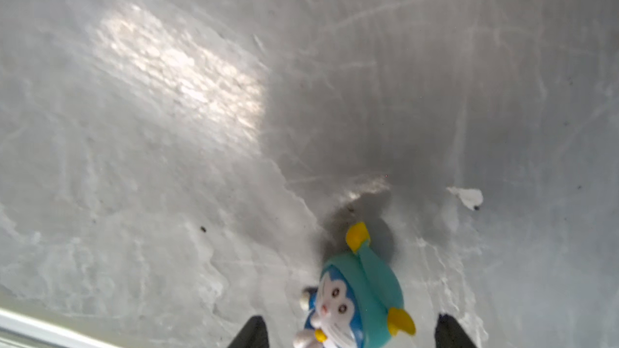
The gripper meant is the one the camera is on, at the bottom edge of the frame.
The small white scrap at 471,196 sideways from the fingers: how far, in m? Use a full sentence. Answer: The lateral offset of the small white scrap at 471,196 from the gripper fingertips is 0.039 m to the right.
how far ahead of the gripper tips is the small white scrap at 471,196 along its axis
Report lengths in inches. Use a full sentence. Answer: The fingertips would come level with the small white scrap at 471,196 after a forward move of 1.2 in.
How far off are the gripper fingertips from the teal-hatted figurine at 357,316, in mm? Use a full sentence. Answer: Distance from the claw tips to the teal-hatted figurine at 357,316 is estimated at 5 mm.
